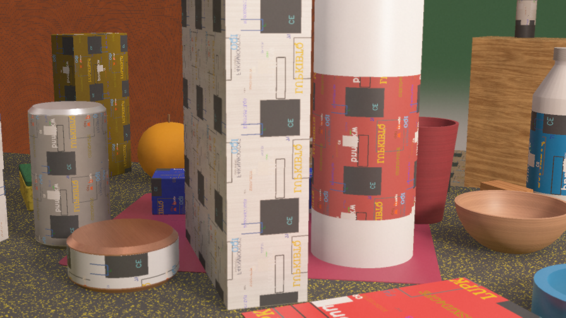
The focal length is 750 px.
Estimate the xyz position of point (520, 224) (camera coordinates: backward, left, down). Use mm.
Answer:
(-615, -195, 54)

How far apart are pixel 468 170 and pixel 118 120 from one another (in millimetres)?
1651

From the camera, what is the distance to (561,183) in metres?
0.79

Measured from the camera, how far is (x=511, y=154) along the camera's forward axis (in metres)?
2.24

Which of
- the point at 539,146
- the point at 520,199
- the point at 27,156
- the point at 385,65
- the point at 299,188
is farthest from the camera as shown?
the point at 27,156

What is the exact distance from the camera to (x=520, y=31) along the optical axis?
234.3 centimetres

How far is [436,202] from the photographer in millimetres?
731

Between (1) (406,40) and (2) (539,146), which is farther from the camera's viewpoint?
(2) (539,146)

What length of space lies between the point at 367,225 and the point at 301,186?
0.11 meters

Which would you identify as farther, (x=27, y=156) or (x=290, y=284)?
(x=27, y=156)

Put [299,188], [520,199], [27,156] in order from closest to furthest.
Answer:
[299,188] → [520,199] → [27,156]

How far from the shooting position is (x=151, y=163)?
0.88 metres

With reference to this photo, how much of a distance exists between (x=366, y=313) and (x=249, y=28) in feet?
0.66

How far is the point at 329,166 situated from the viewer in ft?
1.99

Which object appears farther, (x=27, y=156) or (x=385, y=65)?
(x=27, y=156)

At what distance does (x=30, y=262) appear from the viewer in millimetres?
619

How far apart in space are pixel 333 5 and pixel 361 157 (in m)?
0.12

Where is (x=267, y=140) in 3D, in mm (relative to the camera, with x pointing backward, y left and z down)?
(-505, 10, -13)

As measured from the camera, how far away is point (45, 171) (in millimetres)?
635

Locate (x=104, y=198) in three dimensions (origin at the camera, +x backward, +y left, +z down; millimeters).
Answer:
(-661, 157, 35)

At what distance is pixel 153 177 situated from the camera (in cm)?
75.5

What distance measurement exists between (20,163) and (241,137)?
0.61m

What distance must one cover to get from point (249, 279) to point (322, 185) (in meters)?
0.12
